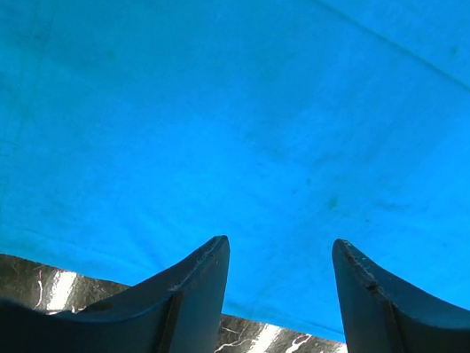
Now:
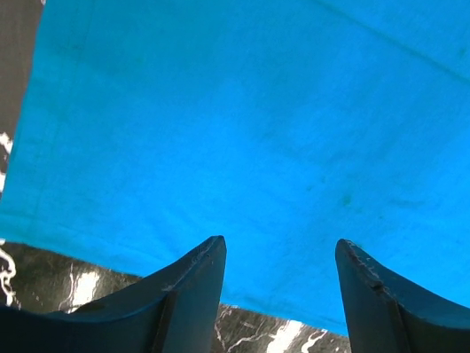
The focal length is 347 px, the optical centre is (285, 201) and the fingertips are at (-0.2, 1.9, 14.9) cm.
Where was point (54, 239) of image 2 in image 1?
[20, 244]
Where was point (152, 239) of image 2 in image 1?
[128, 244]
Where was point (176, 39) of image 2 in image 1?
[155, 34]
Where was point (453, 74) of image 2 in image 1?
[444, 75]
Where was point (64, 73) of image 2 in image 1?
[25, 66]
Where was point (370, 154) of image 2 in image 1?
[359, 157]
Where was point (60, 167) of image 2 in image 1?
[24, 168]
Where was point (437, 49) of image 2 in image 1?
[429, 49]
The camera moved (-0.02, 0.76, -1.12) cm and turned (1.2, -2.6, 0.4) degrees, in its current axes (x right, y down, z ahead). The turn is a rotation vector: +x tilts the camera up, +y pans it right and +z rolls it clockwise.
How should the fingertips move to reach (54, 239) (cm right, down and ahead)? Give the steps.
Same point in image 1: (20, 244)
Lens distortion: small
With the camera's turn undone = (20, 244) rotated by (-1.2, 2.6, -0.4) degrees = (44, 252)
Disparity in y = 252 - 239 = 13 px
Pixels from centre = 252 - 201 = 51 px
Depth = (focal length · move down - pixels from centre · move ahead) / disparity = (347 · 0.76 - 51 · (-1.12)) / 13 = (263.72 - (-57.12)) / 13 = 320.84 / 13 = 24.7 cm
Right of the camera ≈ -16.6 cm
Down from the camera ≈ 2.7 cm
Offset = (right, down, depth) - fingertips = (-16.6, 2.7, 24.7) - (-0.2, 1.9, 14.9) = (-16.4, 0.8, 9.8) cm
Would the fingertips close on that exact spot? no
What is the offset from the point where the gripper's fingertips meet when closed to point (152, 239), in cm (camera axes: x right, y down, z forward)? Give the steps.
Same point in image 1: (128, 244)
Lens distortion: small, but the point shifts too little to triangulate reliably
Estimated depth ≈ 25.5 cm
Right of the camera = (x - centre x) · depth / focal length = (152 - 285) · 25.5 / 347 = -9.8 cm
Down from the camera = (y - centre y) · depth / focal length = (239 - 201) · 25.5 / 347 = 2.8 cm
Offset = (right, down, depth) - fingertips = (-9.8, 2.8, 25.5) - (-0.2, 1.9, 14.9) = (-9.6, 0.9, 10.6) cm
Would the fingertips close on that exact spot? no
